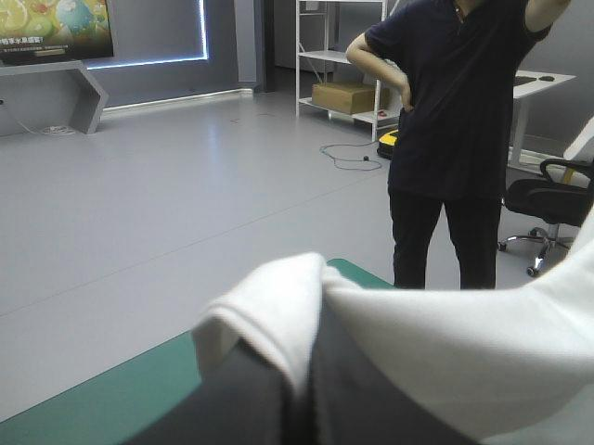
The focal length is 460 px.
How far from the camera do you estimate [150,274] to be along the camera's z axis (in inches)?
101.82

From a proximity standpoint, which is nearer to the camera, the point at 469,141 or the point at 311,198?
the point at 469,141

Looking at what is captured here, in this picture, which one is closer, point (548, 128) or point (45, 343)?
point (45, 343)

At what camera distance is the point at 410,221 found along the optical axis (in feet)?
5.612

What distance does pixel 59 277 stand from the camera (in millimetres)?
2553

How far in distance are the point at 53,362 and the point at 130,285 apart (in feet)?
1.889

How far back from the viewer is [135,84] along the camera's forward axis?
17.016ft

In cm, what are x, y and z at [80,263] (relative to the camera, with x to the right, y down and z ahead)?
(-123.3, 37.2, 268.2)

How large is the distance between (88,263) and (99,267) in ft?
0.276

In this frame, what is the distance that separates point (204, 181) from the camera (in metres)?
3.848

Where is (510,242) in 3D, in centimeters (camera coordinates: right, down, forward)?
(138.4, 27.3, 295.4)

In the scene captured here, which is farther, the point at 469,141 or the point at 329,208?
the point at 329,208

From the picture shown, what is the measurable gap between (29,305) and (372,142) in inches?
137.76

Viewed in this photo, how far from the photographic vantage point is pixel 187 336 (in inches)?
37.14

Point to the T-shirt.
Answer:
(270, 311)

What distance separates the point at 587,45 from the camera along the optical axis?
146.20 inches

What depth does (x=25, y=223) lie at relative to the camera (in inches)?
123.97

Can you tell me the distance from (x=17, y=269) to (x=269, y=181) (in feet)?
6.283
